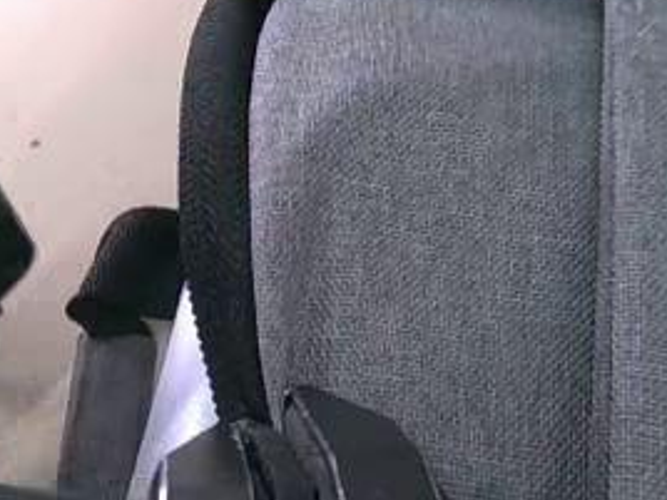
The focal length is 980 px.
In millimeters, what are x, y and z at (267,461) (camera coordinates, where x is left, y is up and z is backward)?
(6, -18, -85)

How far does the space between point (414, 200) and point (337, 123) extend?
0.046 ft

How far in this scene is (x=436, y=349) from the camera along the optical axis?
109 millimetres

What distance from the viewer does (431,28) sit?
0.445ft

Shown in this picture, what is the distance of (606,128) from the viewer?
124mm

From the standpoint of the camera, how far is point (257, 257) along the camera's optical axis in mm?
113

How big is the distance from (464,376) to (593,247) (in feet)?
0.076

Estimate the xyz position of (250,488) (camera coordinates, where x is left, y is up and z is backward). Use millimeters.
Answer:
(7, -19, -78)

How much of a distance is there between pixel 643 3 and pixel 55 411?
0.163 meters

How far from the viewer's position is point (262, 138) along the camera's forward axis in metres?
0.122

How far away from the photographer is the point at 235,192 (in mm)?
120

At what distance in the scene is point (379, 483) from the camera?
0.261 ft

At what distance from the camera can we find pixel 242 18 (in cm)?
14.2

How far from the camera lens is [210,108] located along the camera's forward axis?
5.11 inches

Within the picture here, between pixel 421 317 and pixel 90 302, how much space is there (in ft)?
0.349

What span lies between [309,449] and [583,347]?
3.7 centimetres

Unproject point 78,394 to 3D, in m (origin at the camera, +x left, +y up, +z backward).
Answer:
(0.057, -0.032, -0.213)
